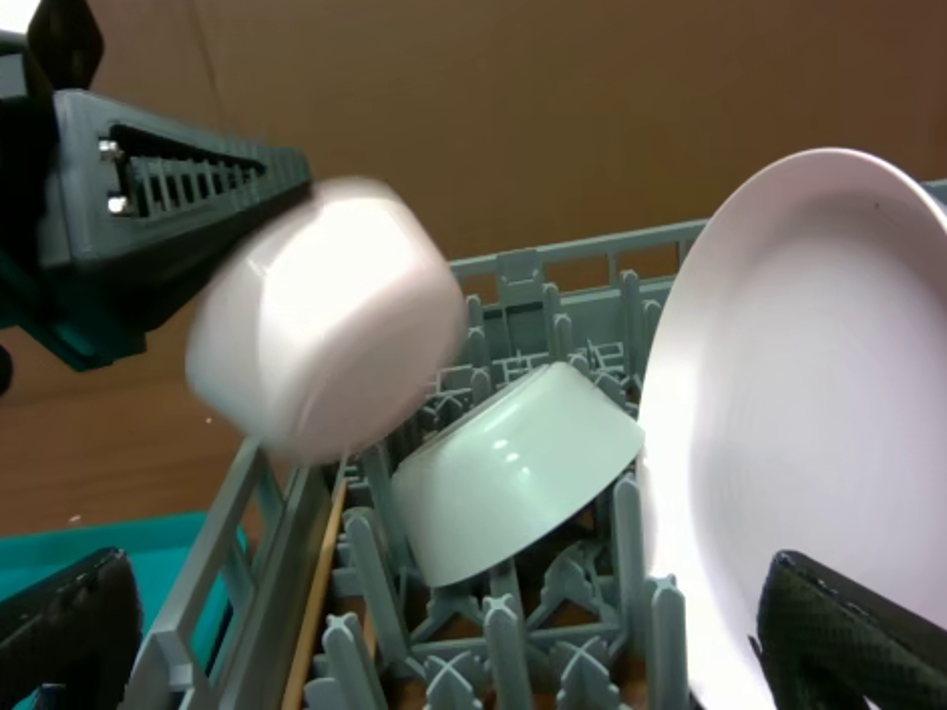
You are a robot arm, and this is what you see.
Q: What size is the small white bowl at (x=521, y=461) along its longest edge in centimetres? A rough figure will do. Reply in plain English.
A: The real-world length of the small white bowl at (x=521, y=461) comes to approximately 10 centimeters.
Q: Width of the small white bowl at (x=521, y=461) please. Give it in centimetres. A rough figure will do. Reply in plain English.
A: To grasp the small white bowl at (x=521, y=461), the gripper must open about 5 centimeters.
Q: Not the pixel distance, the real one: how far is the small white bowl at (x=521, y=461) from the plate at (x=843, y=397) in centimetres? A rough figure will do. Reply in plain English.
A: In the real scene, the small white bowl at (x=521, y=461) and the plate at (x=843, y=397) are separated by 11 centimeters, point to point.
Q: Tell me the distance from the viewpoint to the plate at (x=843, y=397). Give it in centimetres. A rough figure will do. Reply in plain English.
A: The z-distance from the camera to the plate at (x=843, y=397) is 21 centimeters.
